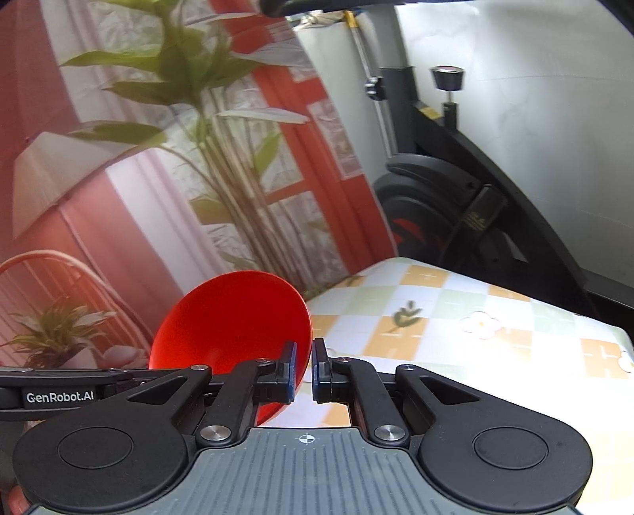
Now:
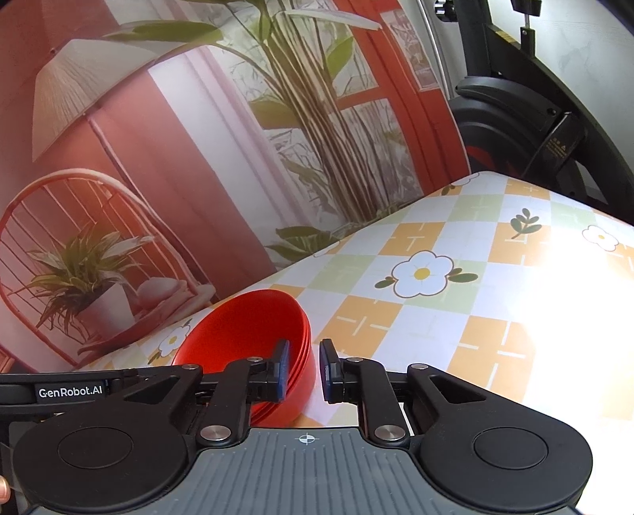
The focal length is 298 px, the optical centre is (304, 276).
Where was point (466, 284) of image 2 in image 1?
hidden
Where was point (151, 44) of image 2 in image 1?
[108, 145]
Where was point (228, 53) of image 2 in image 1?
[171, 155]
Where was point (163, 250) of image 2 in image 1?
[123, 323]
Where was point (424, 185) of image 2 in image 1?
[349, 266]
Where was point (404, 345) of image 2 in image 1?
[282, 421]
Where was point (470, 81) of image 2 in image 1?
[397, 158]
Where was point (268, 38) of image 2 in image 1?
[204, 141]
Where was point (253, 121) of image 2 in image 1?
[192, 217]
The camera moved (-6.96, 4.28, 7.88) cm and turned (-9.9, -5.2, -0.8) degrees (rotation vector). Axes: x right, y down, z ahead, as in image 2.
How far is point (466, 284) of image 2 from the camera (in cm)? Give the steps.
Match in image 1: hidden, so can't triangulate
Depth ≈ 21.0 cm
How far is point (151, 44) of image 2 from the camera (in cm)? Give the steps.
Match in image 1: (108, 145)
Lens distortion: too large to triangulate
Depth ≈ 27.4 cm
